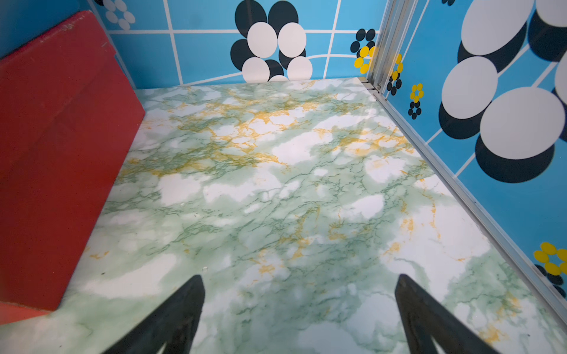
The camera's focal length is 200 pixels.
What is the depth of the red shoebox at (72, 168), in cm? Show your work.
Real size ≈ 21.3 cm
Edges: (72, 16), (72, 274)
Apparent size = 274 - 16 = 258 px
Distance from the camera = focal length * real size / apparent size = 200 * 21.3 / 258 = 16.5 cm
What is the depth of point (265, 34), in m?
0.367
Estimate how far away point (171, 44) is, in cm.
34.2
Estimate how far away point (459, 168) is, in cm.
29.5
